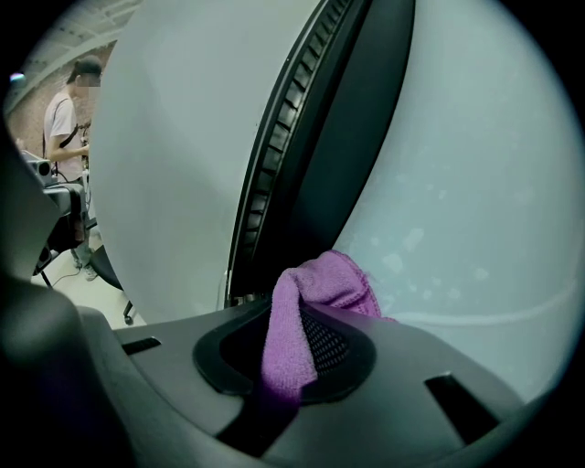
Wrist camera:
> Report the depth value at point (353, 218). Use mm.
108 mm
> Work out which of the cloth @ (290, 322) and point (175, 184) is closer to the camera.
The cloth @ (290, 322)
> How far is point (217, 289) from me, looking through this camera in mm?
245 mm
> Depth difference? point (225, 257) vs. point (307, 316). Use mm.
130 mm
